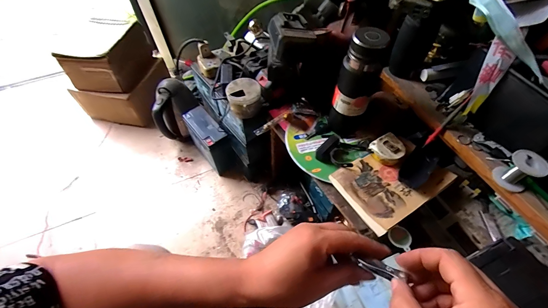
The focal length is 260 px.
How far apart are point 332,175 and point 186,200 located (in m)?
0.55

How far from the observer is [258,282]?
9.70 inches

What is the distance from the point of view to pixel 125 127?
1.06 metres

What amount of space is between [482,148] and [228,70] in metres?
0.60

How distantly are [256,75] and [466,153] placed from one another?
0.51 m

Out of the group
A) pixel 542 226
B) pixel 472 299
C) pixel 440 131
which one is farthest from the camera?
pixel 440 131

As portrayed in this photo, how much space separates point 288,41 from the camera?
1.862 ft

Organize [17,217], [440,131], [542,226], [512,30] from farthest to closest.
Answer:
[17,217] → [440,131] → [542,226] → [512,30]

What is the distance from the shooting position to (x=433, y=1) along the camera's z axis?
0.46m

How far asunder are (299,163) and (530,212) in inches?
16.08

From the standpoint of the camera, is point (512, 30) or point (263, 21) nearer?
point (512, 30)

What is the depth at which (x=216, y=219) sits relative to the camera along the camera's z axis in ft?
2.72

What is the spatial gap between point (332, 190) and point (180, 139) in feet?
2.24

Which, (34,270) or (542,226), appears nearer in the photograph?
(34,270)

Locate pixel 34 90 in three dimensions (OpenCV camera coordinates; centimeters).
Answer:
(-114.0, -30.2, 125.1)

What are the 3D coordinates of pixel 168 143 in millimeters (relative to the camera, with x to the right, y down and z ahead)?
(-409, -42, 1018)

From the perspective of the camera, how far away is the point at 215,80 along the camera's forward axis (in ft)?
2.47

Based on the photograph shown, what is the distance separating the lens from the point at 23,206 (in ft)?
3.76

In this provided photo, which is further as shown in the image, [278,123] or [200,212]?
[200,212]

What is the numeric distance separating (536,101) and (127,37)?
1.19 metres

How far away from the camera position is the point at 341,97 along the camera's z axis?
1.867 feet

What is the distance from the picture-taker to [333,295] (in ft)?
1.77

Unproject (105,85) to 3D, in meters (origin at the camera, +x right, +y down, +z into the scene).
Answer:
(-0.613, -0.248, 0.953)
